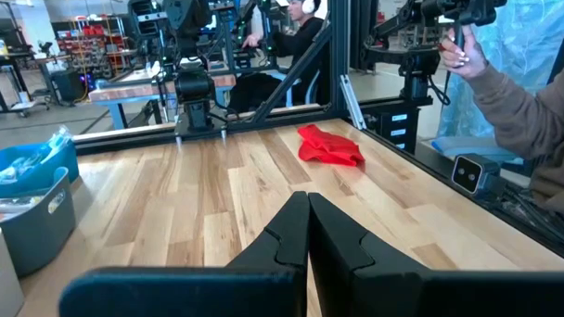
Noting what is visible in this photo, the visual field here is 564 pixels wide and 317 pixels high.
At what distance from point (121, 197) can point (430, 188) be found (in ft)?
1.608

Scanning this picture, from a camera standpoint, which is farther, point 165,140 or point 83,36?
point 83,36

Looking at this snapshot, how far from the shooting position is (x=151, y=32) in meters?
0.527

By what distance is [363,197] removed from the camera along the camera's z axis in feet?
1.439

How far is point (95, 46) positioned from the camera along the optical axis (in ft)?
15.761

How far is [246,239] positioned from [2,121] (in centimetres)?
577.3

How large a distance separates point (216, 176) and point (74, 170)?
0.281 meters

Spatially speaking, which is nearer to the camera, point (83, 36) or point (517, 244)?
point (517, 244)

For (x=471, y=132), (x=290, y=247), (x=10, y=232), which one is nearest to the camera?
(x=290, y=247)

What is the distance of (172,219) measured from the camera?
16.76 inches

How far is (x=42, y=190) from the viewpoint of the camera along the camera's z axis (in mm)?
419

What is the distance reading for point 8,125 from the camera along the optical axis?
412.4 centimetres

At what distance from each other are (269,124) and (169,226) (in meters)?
0.415

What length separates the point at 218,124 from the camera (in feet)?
2.441

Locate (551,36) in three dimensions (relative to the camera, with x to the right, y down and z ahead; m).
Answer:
(1.536, -0.696, 1.709)

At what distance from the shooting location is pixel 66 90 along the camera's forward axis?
4.752m

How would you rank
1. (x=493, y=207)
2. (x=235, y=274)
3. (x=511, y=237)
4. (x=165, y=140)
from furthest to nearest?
(x=165, y=140) > (x=493, y=207) > (x=511, y=237) > (x=235, y=274)

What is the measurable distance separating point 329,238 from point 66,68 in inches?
234.24

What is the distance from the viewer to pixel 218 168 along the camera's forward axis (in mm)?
569

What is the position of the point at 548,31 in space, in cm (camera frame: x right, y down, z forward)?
(152.3, -72.8, 171.1)

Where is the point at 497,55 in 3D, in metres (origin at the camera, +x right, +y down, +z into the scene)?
(1.397, -0.670, 1.936)

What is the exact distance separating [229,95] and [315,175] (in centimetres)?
140.2

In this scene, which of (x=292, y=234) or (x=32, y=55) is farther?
(x=32, y=55)
